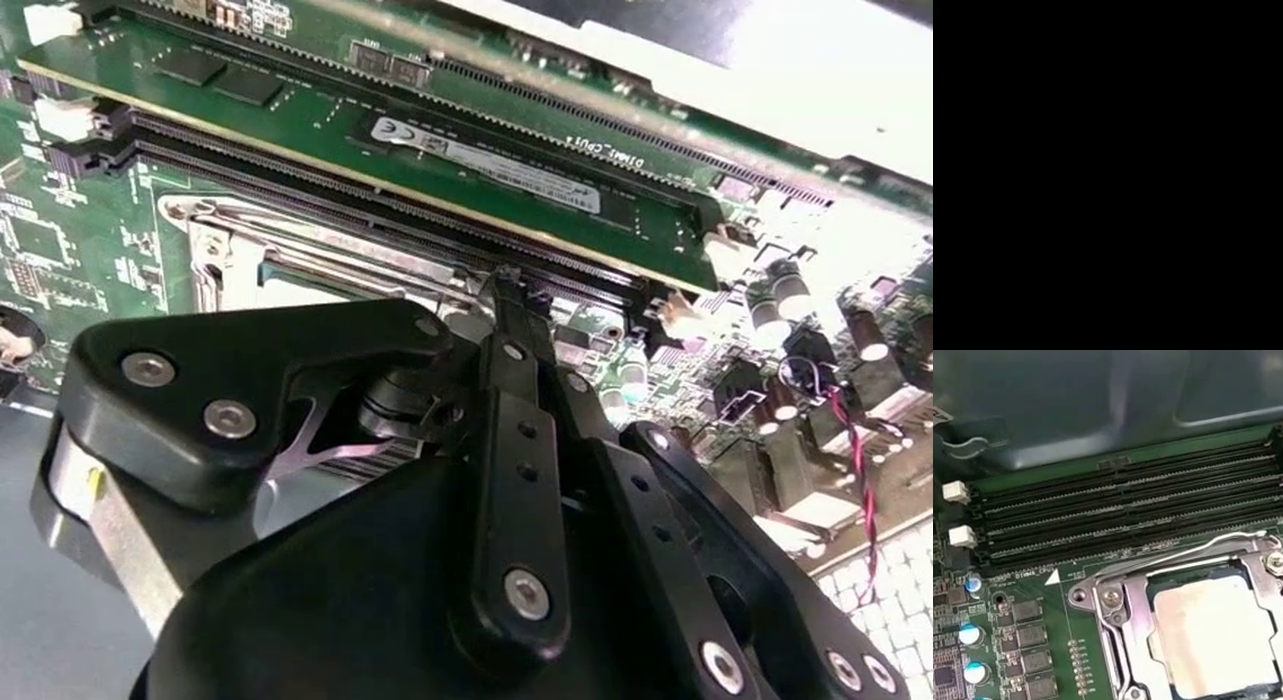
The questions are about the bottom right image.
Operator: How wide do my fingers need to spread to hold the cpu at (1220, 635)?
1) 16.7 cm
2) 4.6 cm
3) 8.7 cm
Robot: 2
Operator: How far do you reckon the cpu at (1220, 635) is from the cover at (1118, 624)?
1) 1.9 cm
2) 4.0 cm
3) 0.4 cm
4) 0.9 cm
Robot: 2
